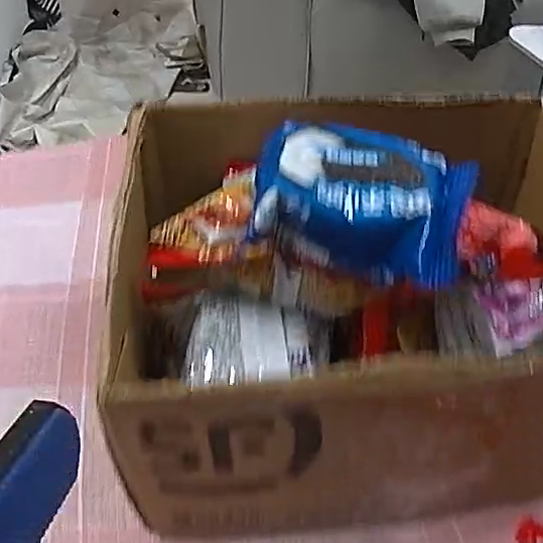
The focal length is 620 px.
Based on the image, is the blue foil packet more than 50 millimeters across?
yes
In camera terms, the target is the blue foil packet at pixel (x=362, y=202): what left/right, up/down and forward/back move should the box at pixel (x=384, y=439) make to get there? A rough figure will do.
8 millimeters to the left, 85 millimeters up, 10 millimeters forward
